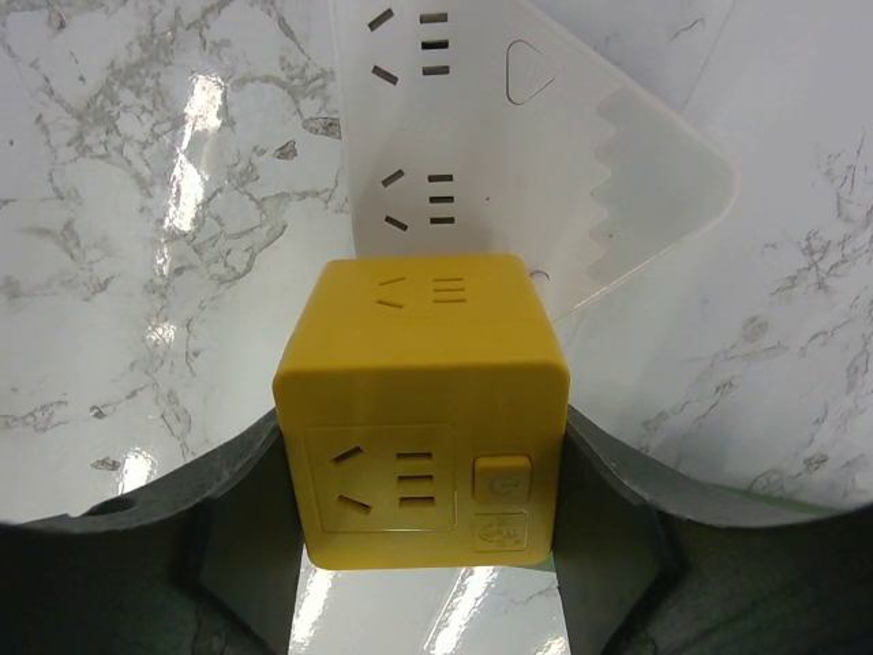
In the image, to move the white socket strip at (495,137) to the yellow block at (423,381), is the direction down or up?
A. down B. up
A
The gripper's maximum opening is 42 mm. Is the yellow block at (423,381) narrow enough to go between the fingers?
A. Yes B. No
B
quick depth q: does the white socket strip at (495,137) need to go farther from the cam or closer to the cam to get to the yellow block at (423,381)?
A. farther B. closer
B
